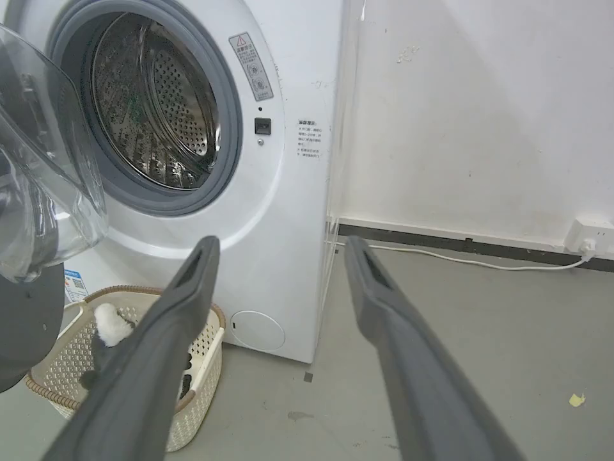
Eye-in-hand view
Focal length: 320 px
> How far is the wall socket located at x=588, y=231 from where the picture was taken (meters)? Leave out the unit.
0.896
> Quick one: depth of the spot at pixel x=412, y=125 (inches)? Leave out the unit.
34.2
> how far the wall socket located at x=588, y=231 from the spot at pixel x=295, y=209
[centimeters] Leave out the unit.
88.7
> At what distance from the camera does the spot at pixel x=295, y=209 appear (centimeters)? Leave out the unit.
45.3
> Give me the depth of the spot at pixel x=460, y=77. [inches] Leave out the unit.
31.2
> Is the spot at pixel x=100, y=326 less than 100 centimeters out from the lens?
Yes.
